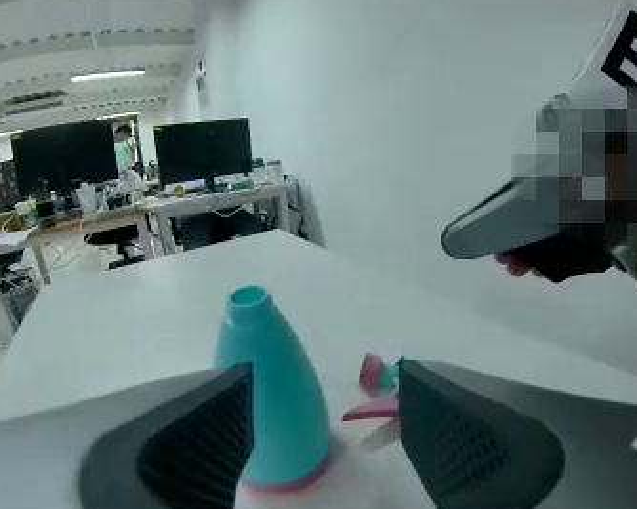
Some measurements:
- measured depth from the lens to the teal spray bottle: 0.16 m.
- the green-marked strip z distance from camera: No green-marked strip visible.
